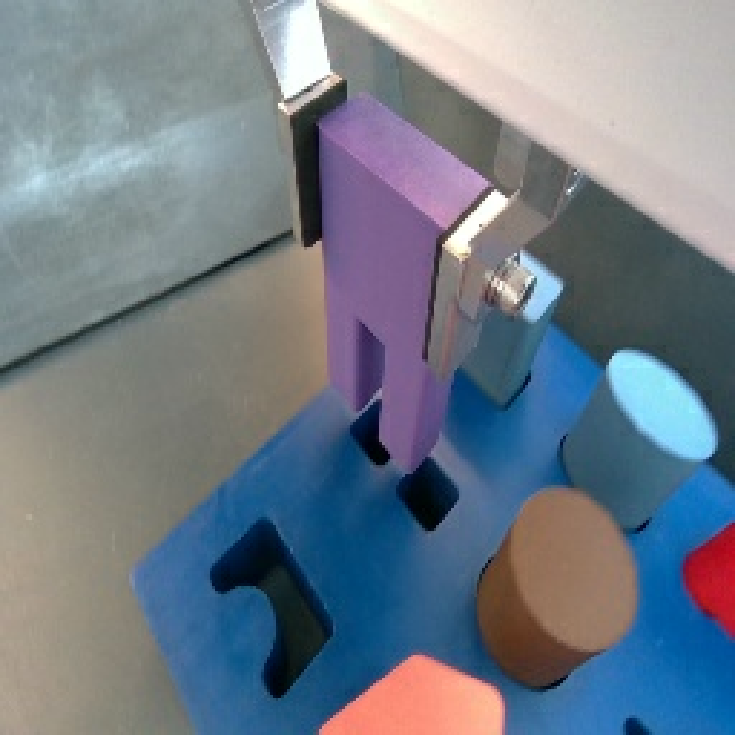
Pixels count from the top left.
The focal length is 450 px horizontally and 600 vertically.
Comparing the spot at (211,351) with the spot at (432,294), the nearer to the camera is the spot at (432,294).
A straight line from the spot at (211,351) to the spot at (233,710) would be 182 mm long.
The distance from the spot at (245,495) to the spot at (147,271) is 177 mm.
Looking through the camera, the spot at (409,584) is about 190 mm away.
